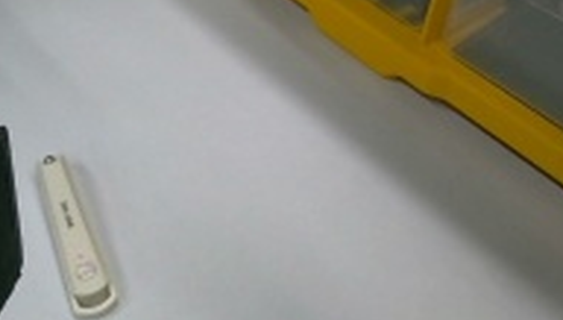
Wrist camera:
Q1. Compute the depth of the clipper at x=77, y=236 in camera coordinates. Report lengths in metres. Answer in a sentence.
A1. The depth of the clipper at x=77, y=236 is 0.231 m.

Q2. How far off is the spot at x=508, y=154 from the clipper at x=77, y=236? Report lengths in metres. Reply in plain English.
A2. Straight-line distance, the clipper at x=77, y=236 to the spot at x=508, y=154: 0.185 m.

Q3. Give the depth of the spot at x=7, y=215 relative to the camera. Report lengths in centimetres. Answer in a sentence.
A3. The distance between the lens and the spot at x=7, y=215 is 8.8 cm.

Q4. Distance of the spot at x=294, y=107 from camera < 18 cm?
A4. no

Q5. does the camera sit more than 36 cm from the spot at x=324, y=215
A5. no

